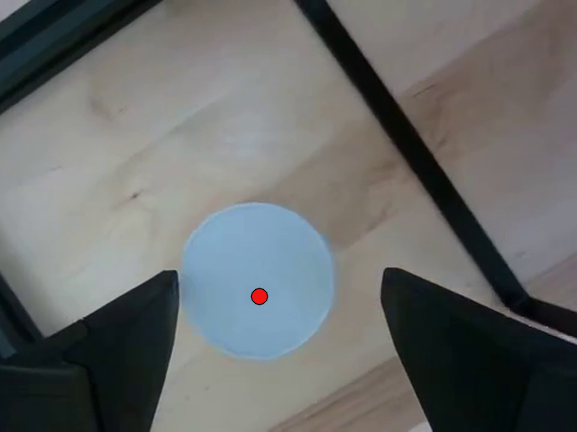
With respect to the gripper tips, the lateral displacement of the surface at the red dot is 0.006 meters to the left.
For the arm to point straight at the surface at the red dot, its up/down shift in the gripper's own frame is 0.002 meters down.
